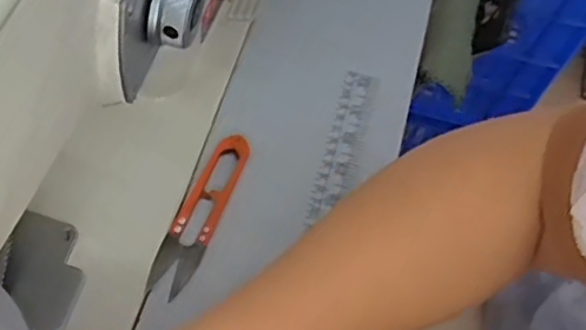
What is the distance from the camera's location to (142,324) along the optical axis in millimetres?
365

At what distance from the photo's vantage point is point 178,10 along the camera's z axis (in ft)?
1.007

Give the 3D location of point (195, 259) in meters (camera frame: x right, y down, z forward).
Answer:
(-0.060, 0.057, 0.390)

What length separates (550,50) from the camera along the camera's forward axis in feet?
2.707

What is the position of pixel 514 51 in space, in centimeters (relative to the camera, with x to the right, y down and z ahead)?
(24.9, -12.8, 82.9)

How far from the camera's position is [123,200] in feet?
1.346

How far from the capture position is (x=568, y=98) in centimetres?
162.1

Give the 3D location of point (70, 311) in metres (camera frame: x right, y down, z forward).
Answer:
(-0.130, 0.085, 0.365)

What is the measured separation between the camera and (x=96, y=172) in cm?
41.8

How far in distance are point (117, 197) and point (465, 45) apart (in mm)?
323

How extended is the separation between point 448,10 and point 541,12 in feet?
0.817

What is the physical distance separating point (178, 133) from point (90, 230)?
0.091 m

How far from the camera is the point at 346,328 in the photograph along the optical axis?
307 millimetres

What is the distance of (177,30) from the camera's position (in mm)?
307

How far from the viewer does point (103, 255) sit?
38.8cm
